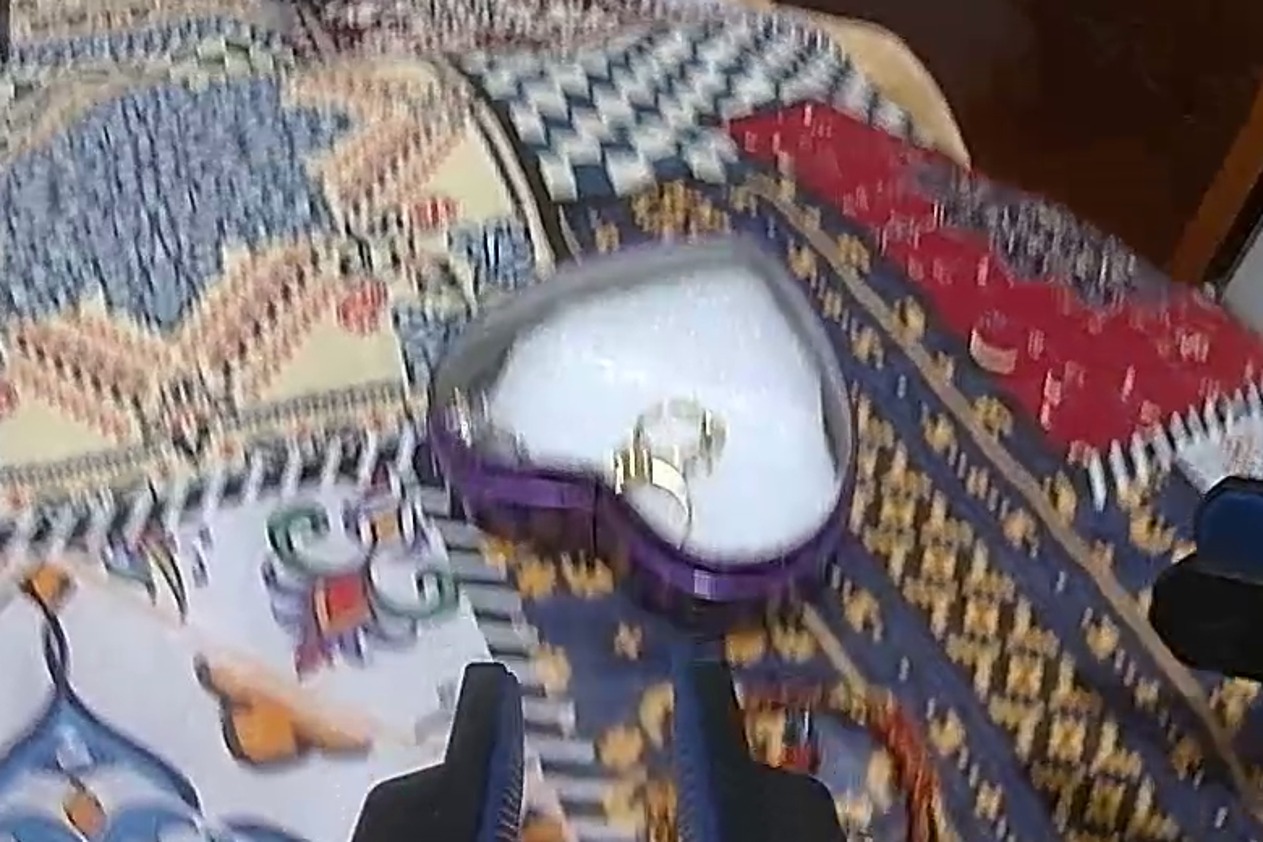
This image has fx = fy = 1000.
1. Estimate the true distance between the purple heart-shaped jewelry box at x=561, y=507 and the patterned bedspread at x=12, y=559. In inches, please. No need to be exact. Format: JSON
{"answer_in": 5}
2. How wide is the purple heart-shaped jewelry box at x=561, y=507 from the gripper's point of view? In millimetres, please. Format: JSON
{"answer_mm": 95}
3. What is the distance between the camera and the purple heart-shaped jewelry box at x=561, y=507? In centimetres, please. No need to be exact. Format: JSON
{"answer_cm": 22}
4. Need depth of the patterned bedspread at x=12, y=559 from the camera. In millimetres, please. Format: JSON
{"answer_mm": 206}
